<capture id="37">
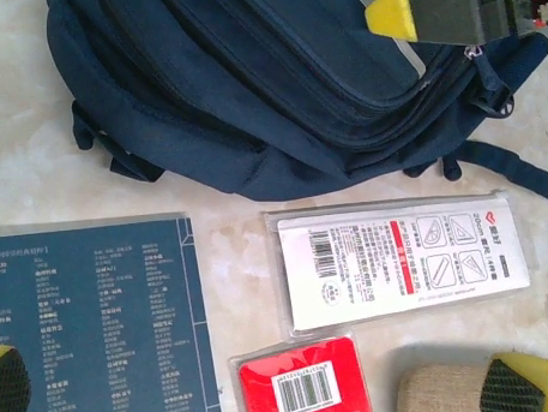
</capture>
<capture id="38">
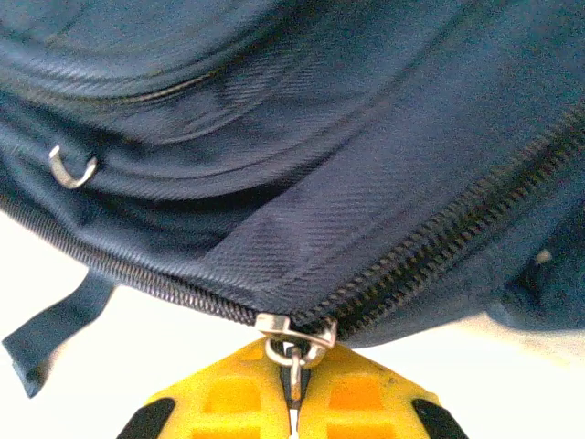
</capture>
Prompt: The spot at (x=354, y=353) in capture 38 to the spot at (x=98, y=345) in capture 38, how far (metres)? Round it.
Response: 0.18 m.

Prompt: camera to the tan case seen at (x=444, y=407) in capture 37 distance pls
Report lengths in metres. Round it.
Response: 0.33 m.

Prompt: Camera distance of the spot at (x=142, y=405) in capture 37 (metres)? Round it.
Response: 0.27 m.

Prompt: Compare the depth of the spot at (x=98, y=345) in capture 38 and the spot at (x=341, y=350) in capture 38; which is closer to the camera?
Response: The spot at (x=341, y=350) in capture 38.

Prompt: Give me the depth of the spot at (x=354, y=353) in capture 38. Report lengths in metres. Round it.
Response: 0.08 m.

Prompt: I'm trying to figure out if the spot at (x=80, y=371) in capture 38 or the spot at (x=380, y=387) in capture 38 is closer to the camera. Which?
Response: The spot at (x=380, y=387) in capture 38.

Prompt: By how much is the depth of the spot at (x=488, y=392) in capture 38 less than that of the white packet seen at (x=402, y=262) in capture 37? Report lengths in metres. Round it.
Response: 0.21 m.

